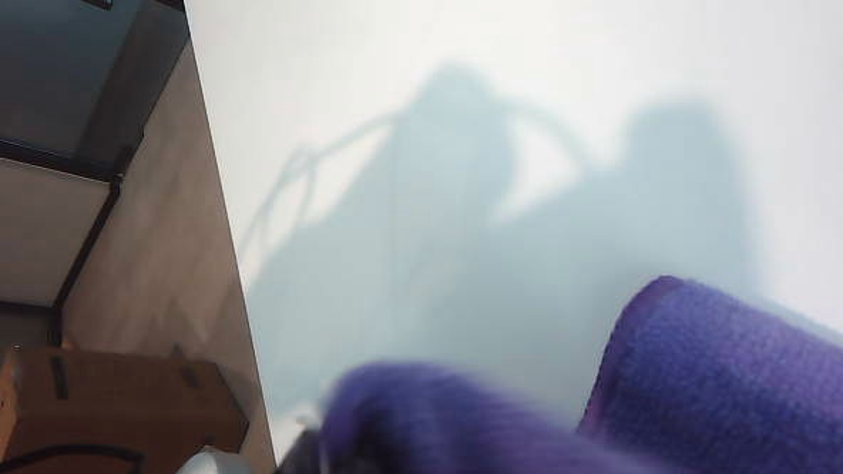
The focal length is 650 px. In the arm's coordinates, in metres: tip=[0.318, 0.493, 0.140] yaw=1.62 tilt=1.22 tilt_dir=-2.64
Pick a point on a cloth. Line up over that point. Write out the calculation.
Cloth: pixel (715, 389)
Going straight down, the gripper lands at: (675, 465)
Gap right in the picture ≈ 0.022 m
Gap up in the picture ≈ 0.012 m
Picture right, in the arm's axes = (cos(yaw), sin(yaw)) = (cos(1.62), sin(1.62)) = (-0.049, 0.999)
Picture up, in the arm's axes = (-sin(yaw), cos(yaw)) = (-0.999, -0.049)
Move = gap right · picture right + gap up · picture up = 0.022 · (-0.049, 0.999) + 0.012 · (-0.999, -0.049) = (-0.013, 0.021) m
Goal = tip + move = (0.318, 0.493) + (-0.013, 0.021) = (0.305, 0.514) m
Distance to move = √((-0.013)² + 0.021²) = 0.025 m
Lined up to begin with (within 0.02 m)? 0.025 ≥ 0.02, so no
